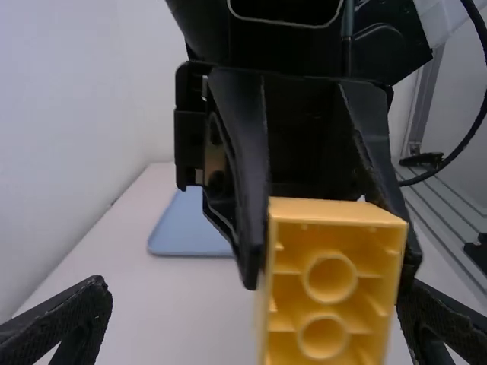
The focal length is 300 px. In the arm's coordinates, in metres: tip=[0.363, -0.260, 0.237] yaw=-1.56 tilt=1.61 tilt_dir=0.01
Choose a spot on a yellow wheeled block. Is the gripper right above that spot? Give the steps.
Yellow wheeled block: at (327, 292)
Going straight down, the gripper lands at: (251, 293)
Error right in the image ≈ 0.019 m
Error up in the image ≈ -0.020 m
Image right, in the arm's axes = (cos(yaw), sin(yaw)) = (cos(-1.56), sin(-1.56)) = (0.011, -1.000)
Image up, in the arm's axes = (-sin(yaw), cos(yaw)) = (1.000, 0.011)
Move = error right × image right + error up × image up = 0.019 × (0.011, -1.000) + (-0.020) × (1.000, 0.011) = (-0.020, -0.019) m
Goal = tip + move = (0.363, -0.260) + (-0.020, -0.019) = (0.343, -0.279) m
Length of the move = √((-0.020)² + (-0.019)²) = 0.028 m
Lined up (within 0.02 m)? 0.028 ≥ 0.02, so no
